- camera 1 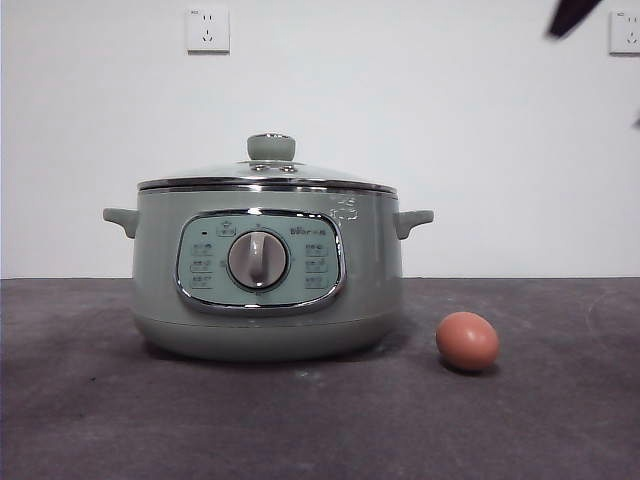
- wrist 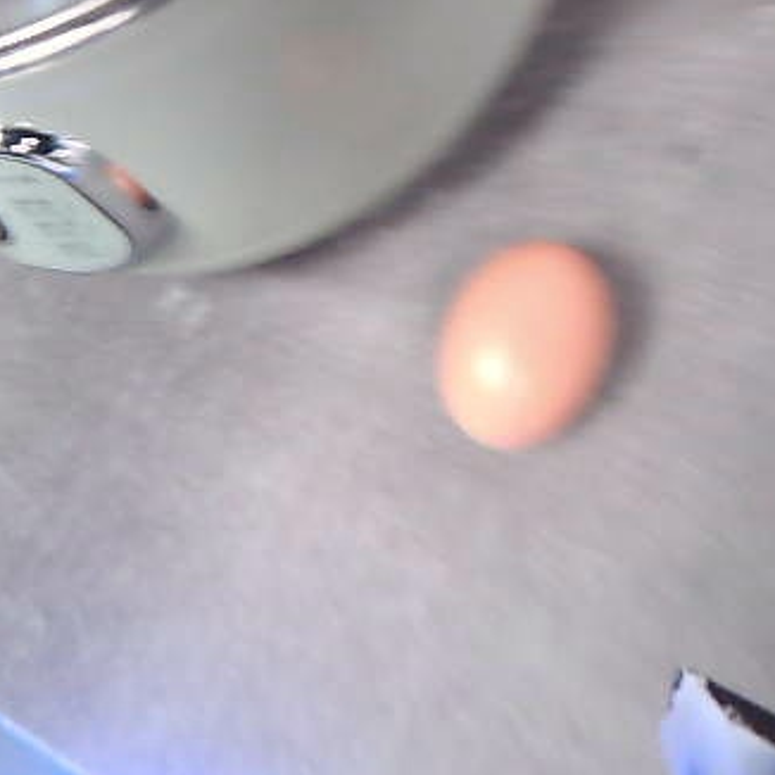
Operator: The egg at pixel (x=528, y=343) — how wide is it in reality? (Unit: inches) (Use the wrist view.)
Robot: 1.9 inches
